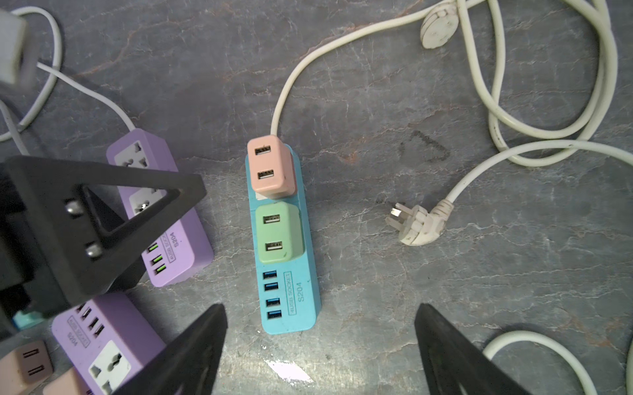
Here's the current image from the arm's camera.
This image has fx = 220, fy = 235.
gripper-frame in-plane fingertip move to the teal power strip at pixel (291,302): Left: 2 cm; down: 8 cm.
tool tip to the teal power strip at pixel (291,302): 11 cm.
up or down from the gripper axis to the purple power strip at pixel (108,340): Down.
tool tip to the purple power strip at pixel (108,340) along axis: 7 cm.
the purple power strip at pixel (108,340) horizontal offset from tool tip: Left: 20 cm.
